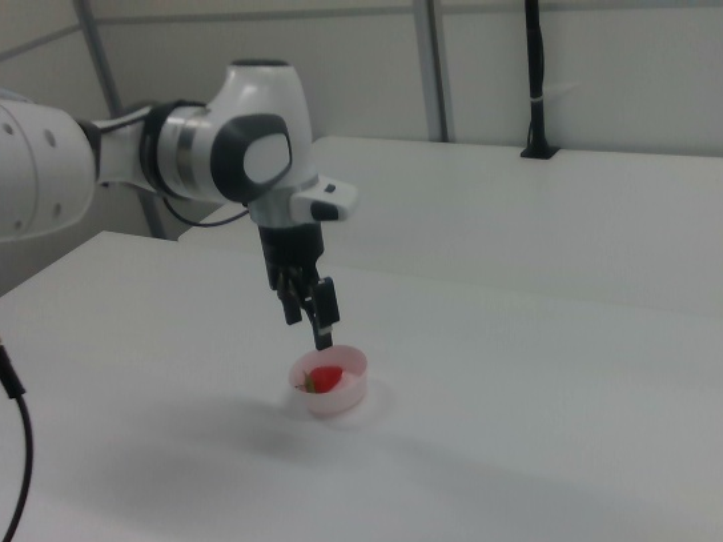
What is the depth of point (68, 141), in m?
0.641
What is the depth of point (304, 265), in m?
0.972
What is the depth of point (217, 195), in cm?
83.5
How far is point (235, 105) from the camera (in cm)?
83.2
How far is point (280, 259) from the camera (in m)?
0.965
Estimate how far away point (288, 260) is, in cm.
96.5
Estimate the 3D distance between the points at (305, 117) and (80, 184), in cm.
31.5
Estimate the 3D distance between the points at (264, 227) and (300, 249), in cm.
5.3
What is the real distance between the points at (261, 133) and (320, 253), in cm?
19.6
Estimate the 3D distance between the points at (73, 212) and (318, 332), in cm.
39.3
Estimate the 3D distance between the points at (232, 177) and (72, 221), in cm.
18.6
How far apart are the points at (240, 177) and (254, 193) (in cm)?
3.8
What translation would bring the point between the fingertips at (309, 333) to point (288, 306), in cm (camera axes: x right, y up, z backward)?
-3.1, 3.5, -1.6
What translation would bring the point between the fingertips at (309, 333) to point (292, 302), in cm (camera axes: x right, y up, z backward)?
-2.5, 4.0, -1.7
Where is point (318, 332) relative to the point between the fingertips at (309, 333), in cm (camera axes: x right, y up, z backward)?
1.9, 0.3, 5.2
